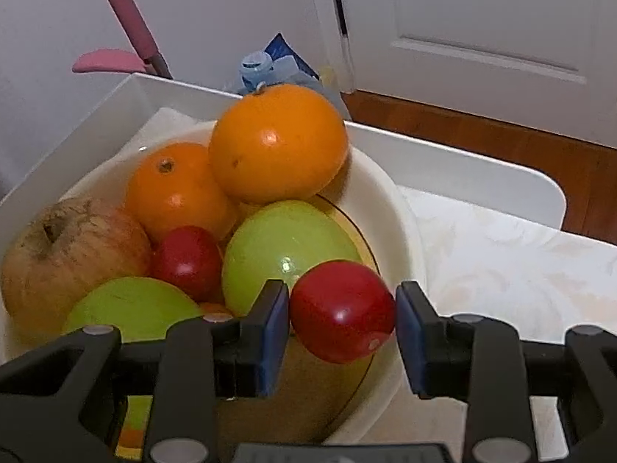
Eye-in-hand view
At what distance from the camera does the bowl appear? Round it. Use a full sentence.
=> The estimated depth of the bowl from the camera is 18cm.
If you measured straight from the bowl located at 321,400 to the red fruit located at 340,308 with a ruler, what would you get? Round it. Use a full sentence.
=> The segment joining the bowl located at 321,400 and the red fruit located at 340,308 has a length of 7cm.
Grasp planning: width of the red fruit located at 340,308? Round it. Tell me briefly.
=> Edge to edge, the red fruit located at 340,308 spans 3cm.
